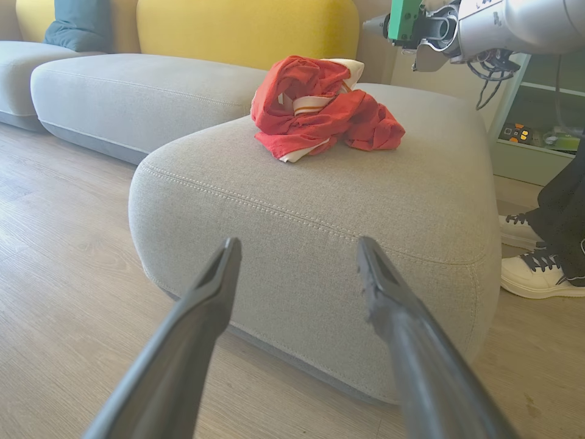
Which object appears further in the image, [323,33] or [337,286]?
[323,33]

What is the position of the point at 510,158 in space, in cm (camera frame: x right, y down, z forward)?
(104.3, -29.3, 136.6)

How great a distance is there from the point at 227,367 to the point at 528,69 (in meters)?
1.583

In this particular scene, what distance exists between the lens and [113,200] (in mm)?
1018

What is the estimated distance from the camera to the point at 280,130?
436 mm

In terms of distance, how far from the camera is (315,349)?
42.0 cm

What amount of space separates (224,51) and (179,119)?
2.052ft

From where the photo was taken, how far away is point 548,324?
0.677m

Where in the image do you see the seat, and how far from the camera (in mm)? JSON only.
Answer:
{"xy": [314, 200], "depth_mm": 371}

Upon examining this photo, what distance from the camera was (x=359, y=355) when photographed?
38.0cm

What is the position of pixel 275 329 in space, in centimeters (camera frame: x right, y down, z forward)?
(-2.5, 16.1, 44.7)

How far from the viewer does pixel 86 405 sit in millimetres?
495

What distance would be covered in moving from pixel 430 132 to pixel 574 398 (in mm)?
582

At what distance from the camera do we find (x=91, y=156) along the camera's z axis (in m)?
1.278

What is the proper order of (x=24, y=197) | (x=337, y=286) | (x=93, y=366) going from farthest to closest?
(x=24, y=197)
(x=93, y=366)
(x=337, y=286)

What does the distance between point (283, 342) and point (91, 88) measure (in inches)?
43.85

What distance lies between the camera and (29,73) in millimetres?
1269

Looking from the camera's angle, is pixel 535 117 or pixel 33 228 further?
pixel 535 117
